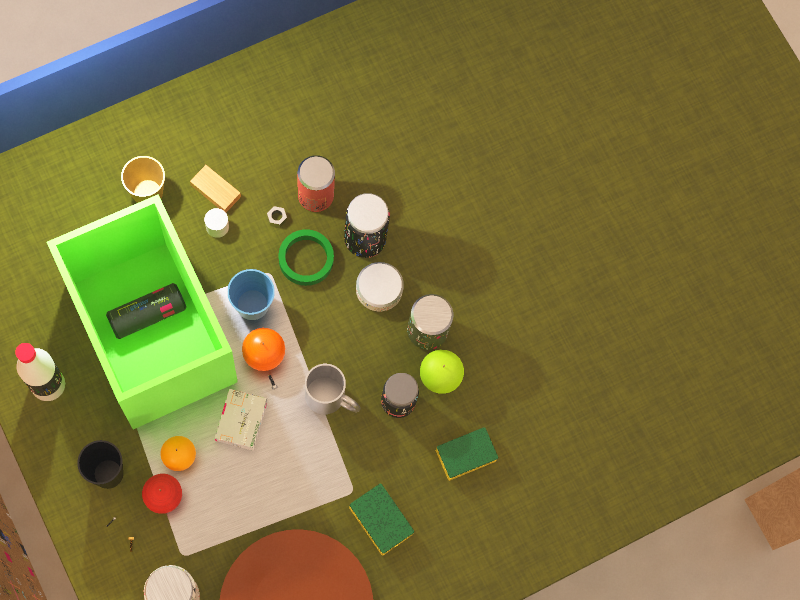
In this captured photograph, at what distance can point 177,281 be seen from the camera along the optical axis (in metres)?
2.743

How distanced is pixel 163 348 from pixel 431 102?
2.244 feet

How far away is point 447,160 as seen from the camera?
2.844 m

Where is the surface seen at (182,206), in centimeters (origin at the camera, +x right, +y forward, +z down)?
(-39.8, 278.7, -17.1)

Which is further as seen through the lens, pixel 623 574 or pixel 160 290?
pixel 623 574

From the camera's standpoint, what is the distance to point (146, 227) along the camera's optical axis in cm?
264.0

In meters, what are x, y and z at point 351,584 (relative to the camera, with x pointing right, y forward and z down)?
(-0.083, 2.602, 0.485)

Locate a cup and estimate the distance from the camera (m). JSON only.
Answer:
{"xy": [251, 293], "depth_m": 2.744}

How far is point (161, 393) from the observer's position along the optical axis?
2.529m

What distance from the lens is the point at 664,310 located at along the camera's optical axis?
278.6 cm

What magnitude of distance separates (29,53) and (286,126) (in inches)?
50.68

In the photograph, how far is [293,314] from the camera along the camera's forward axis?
107.96 inches

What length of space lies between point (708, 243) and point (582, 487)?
52.2cm

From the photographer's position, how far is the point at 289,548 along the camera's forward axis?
2.613 meters

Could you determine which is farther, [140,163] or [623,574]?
[623,574]

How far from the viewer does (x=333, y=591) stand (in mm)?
2604

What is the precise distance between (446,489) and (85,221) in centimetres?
81.2

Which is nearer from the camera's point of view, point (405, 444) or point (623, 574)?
point (405, 444)
